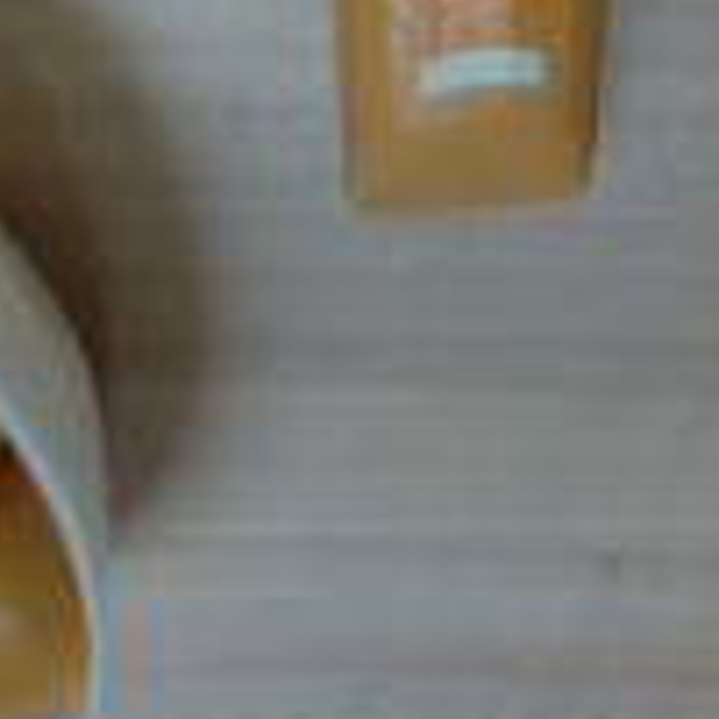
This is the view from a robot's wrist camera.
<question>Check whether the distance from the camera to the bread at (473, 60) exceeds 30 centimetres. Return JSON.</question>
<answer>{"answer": false}</answer>
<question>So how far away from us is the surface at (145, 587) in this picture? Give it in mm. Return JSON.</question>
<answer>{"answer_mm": 230}</answer>
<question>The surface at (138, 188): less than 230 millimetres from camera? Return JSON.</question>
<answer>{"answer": true}</answer>
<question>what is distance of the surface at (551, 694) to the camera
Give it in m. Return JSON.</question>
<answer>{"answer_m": 0.244}</answer>
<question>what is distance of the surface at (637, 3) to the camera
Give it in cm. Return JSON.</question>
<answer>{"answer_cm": 16.3}</answer>
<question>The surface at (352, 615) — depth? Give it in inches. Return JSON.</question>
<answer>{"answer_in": 9.2}</answer>
